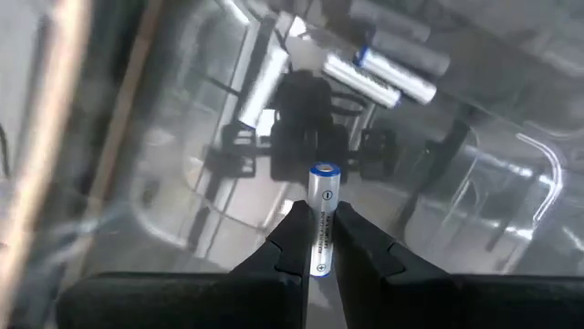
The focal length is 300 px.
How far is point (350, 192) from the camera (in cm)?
16.4
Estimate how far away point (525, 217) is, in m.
0.17
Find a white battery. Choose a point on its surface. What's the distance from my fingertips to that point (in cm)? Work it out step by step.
Where the fingertips would meet: at (322, 219), depth ~ 11.0 cm
White battery: at (325, 172), depth ~ 9.6 cm
Ahead = object depth - fingertip depth = 9.6 - 11.0 = -1.4 cm
Right of the fingertips ~ 0.0 cm
Down from the fingertips ~ -1.7 cm
Distance = sqrt(ahead**2 + right**2 + down**2) = sqrt((-1.4)**2 + 0.0**2 + (-1.7)**2) = 2.2 cm
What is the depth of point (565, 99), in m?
0.15
